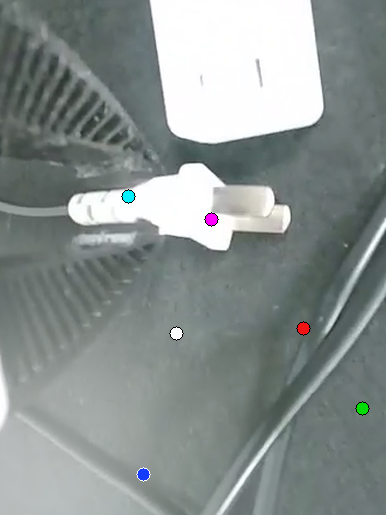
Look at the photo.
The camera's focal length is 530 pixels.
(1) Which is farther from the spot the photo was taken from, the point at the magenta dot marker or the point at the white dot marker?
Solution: The point at the white dot marker.
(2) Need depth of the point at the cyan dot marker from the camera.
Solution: 12.2 cm.
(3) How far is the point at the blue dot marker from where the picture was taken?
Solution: 14.6 cm.
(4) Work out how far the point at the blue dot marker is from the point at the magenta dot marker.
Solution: 7.5 cm.
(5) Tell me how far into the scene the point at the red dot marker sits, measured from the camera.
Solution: 12.1 cm.
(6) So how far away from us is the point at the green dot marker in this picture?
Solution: 11.8 cm.
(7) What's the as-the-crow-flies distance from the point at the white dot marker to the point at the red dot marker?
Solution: 3.3 cm.
